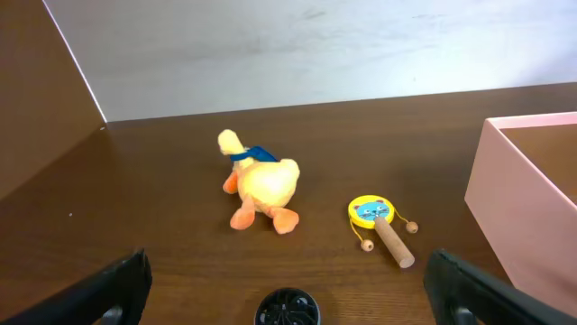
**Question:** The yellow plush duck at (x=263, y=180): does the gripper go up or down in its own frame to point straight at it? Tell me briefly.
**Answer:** It's down in the gripper's frame.

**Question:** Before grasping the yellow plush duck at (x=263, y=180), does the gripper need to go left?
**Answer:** yes

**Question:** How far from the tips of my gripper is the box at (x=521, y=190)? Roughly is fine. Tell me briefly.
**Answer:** My estimate: 9 in.

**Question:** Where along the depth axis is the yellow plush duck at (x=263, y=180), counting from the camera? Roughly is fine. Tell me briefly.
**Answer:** Depth: 13 in.

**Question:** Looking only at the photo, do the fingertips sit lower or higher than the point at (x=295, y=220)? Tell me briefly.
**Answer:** In the photo, the fingertips appear lower than the point at (x=295, y=220).

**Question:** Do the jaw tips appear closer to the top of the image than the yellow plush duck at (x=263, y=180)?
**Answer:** No.

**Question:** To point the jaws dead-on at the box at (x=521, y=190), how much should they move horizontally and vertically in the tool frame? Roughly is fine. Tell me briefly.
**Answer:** It's 7 in right and 2 in down.

